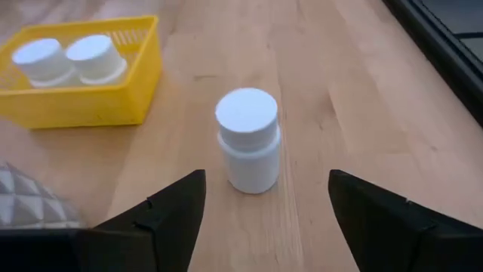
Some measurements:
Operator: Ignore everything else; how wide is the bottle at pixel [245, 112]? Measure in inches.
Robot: That'd be about 1.5 inches.
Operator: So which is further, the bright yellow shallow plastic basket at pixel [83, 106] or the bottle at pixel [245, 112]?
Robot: I think the bright yellow shallow plastic basket.
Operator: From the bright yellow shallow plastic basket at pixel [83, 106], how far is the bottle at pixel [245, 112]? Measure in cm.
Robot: Estimated: 15.3 centimetres.
